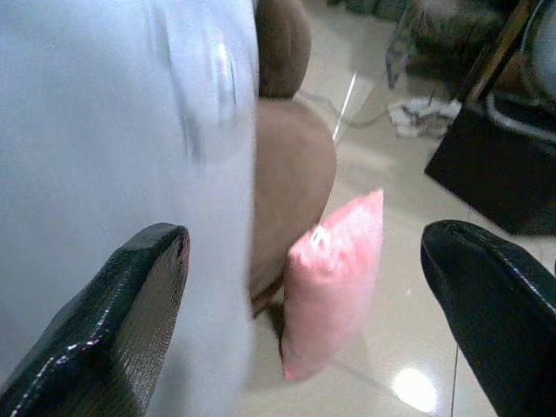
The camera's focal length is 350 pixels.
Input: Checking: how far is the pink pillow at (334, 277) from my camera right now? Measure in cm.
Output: 61.2 cm
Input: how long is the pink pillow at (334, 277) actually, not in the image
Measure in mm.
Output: 380 mm
